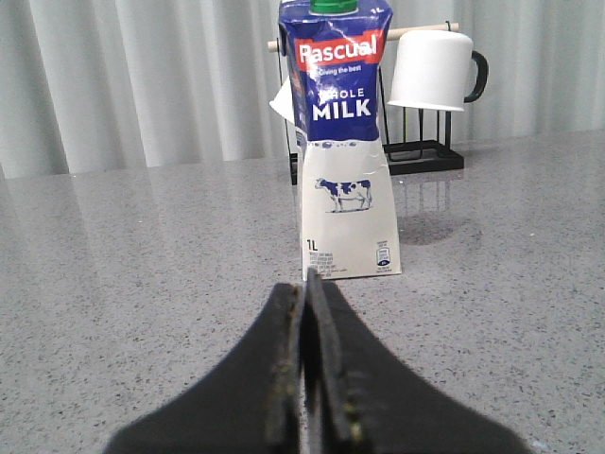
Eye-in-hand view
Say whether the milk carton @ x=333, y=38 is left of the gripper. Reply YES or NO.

NO

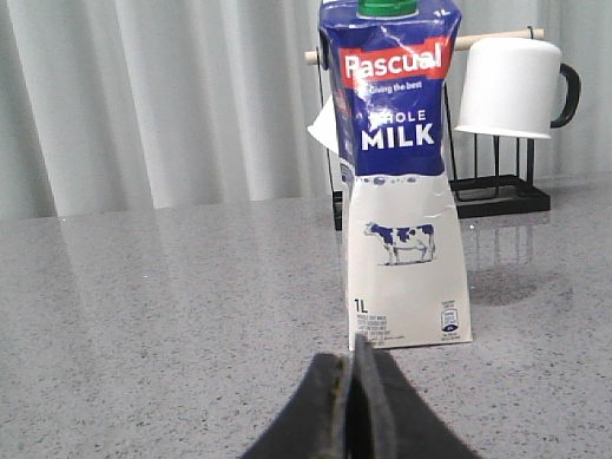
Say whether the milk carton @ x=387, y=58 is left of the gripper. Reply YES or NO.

NO

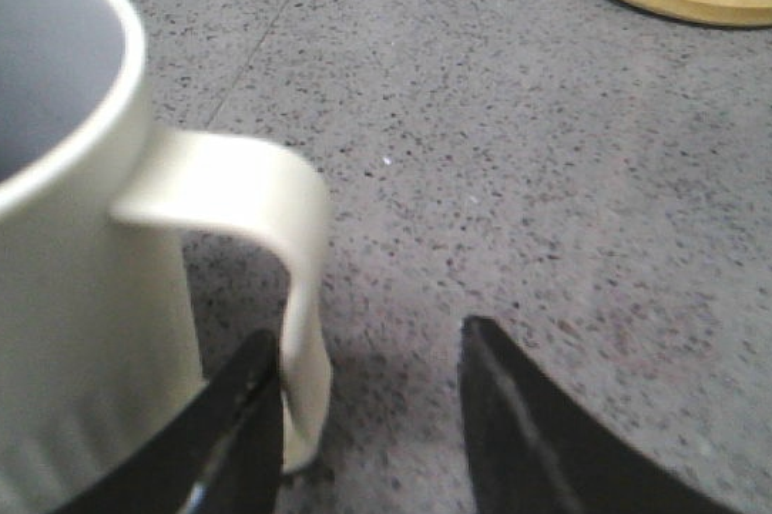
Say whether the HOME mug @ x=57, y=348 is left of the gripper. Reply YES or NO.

YES

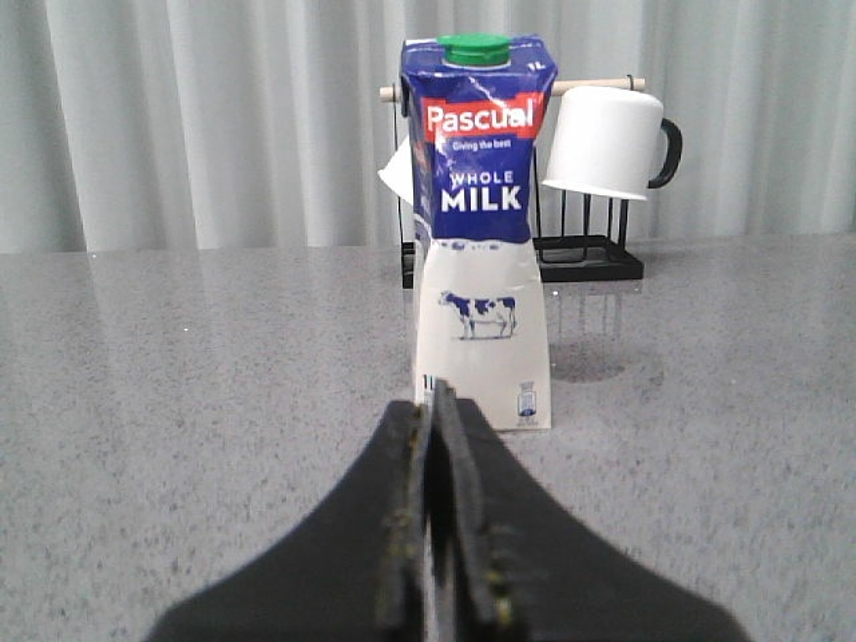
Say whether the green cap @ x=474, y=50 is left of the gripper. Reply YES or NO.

NO

